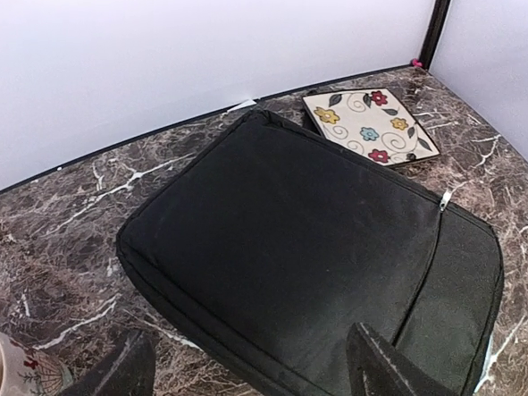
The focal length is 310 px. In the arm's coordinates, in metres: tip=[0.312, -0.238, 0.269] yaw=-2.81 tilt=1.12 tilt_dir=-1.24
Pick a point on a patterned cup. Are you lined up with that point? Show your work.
Patterned cup: at (14, 362)
Spot straight below the gripper: (252, 383)
Gap right in the picture ≈ -0.216 m
Gap up in the picture ≈ -0.019 m (measured parallel to the ground, though from here the point appears above the landing spot)
Picture right, in the arm's axes = (cos(yaw), sin(yaw)) = (cos(-2.81), sin(-2.81)) = (-0.946, -0.326)
Picture up, in the arm's axes = (-sin(yaw), cos(yaw)) = (0.326, -0.946)
Move = gap right · picture right + gap up · picture up = -0.216 · (-0.946, -0.326) + (-0.019) · (0.326, -0.946) = (0.198, 0.088) m
Target = tip + move = (0.312, -0.238) + (0.198, 0.088) = (0.510, -0.150) m
Length of the move = √(0.198² + 0.088²) = 0.217 m
Lined up (within 0.02 m)? 0.217 ≥ 0.02, so no
